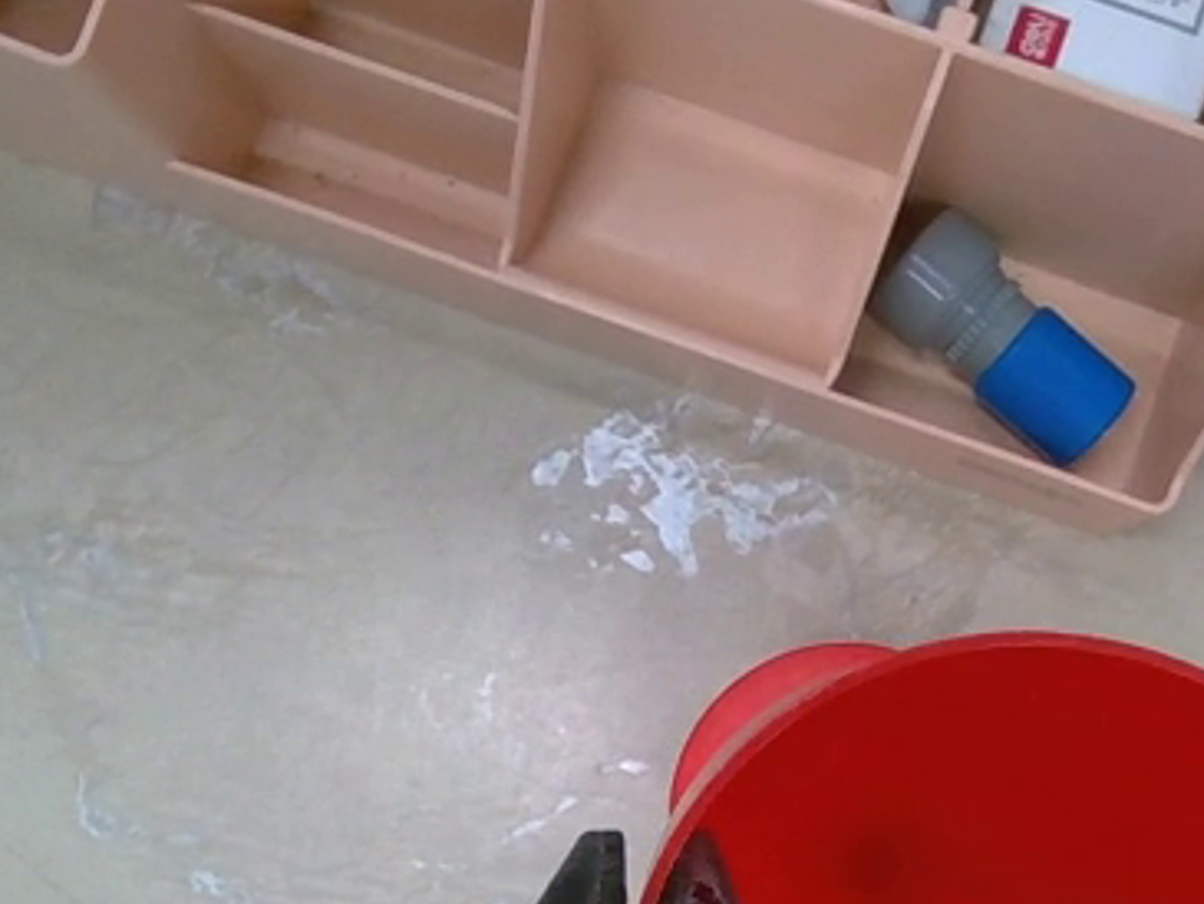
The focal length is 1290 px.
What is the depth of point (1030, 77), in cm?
24.6
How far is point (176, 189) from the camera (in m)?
0.314
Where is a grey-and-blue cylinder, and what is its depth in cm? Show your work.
Location: (1040, 377)
Edge pixels: (906, 253), (1108, 427)
Apparent size = √((1108 − 906)² + (427 − 253)²) = 267 px
Real size ≈ 6.3 cm
Distance from the camera = focal length × real size / apparent size = 1290 × 6.3 / 267 = 30.4 cm
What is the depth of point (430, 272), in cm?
30.5
